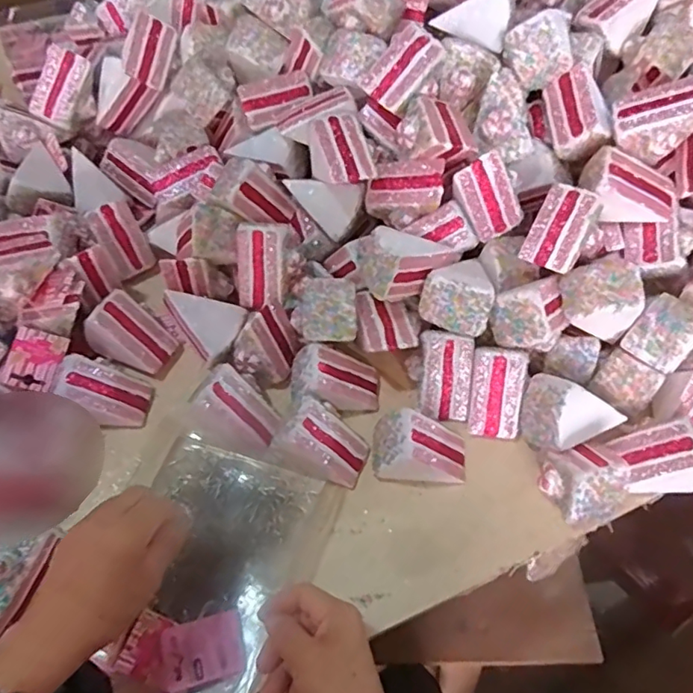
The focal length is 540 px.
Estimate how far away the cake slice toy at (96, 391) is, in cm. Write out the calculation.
Endpoints: (56, 372), (148, 414)
Actual size: about 10.2 cm
Apparent size = sqrt((148 - 56)^2 + (414 - 372)^2) = 101 px
Distance from the camera = focal length * actual size / apparent size = 540 * 10.2 / 101 = 54.5 cm
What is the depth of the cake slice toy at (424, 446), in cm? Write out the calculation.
Endpoints: (372, 446), (464, 446)
Actual size: about 8.8 cm
Apparent size = 464 - 372 = 92 px
Distance from the camera = focal length * actual size / apparent size = 540 * 8.8 / 92 = 51.7 cm
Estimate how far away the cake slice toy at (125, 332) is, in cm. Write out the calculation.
Endpoints: (95, 307), (162, 369)
Actual size: about 9.6 cm
Apparent size = sqrt((162 - 95)^2 + (369 - 307)^2) = 91 px
Distance from the camera = focal length * actual size / apparent size = 540 * 9.6 / 91 = 57.0 cm
